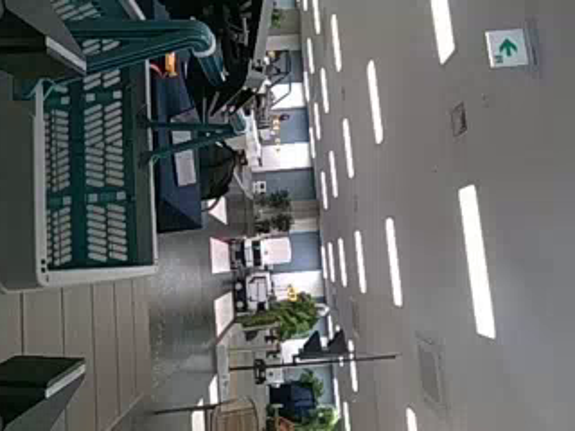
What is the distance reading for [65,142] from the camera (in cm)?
44.4

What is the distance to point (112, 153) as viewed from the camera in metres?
0.44

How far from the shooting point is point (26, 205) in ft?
0.77

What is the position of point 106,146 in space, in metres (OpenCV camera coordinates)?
(-0.209, -0.080, 0.441)

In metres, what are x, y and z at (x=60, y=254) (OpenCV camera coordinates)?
(-0.258, 0.044, 0.430)

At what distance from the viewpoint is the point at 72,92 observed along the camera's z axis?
447 mm

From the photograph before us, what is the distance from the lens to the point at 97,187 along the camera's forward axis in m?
0.44

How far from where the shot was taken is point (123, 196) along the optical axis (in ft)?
1.44

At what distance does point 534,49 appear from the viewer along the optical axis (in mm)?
2436

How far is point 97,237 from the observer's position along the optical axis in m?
0.43

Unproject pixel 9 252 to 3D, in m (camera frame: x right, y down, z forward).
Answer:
(-0.171, 0.023, 0.231)

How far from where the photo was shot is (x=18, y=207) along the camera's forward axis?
23.4 centimetres
